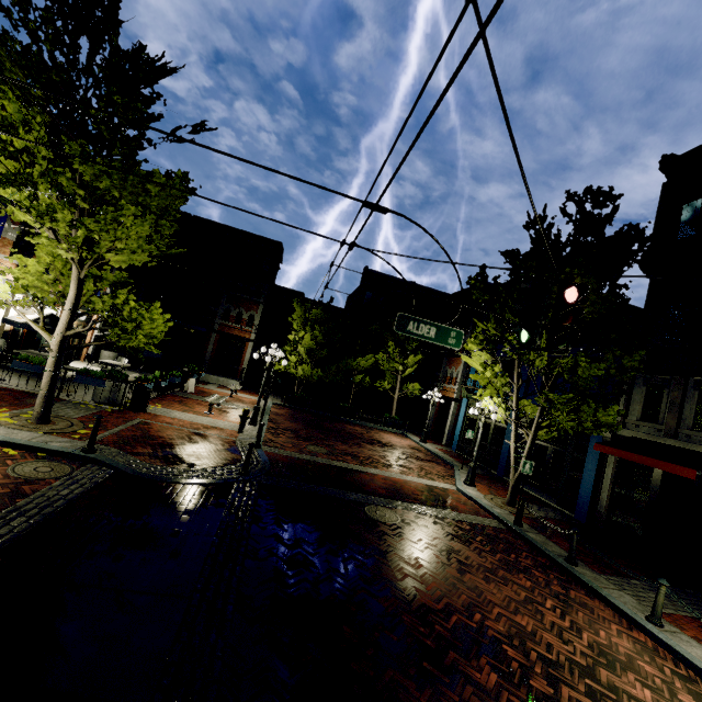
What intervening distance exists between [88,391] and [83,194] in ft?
28.4

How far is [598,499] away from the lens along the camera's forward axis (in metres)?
13.0

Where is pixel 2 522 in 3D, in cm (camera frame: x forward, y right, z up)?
(513, -509, -251)

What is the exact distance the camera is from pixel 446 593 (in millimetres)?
6246

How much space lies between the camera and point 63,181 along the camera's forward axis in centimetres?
759

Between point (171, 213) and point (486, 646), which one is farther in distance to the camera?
point (171, 213)

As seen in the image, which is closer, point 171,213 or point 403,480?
point 171,213

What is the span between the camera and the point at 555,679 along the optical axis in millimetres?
4824

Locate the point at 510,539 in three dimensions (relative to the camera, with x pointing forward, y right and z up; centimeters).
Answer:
(980, 446, -525)

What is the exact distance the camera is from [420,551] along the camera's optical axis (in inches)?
301

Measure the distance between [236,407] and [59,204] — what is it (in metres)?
12.5

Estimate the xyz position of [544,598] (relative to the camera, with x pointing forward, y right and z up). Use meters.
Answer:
(6.98, 3.85, -4.92)

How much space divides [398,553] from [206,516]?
3.95 meters

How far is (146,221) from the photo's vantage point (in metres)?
8.30

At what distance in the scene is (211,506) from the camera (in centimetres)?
725

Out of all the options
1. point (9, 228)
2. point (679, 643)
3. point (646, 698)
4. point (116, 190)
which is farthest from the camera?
point (9, 228)

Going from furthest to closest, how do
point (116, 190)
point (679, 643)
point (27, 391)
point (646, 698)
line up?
point (27, 391) > point (116, 190) > point (679, 643) > point (646, 698)

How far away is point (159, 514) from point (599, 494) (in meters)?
14.5

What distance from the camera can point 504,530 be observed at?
34.1ft

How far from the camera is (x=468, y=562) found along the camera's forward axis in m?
7.72

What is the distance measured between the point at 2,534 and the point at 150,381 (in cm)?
942

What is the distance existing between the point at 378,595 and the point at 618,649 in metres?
4.16
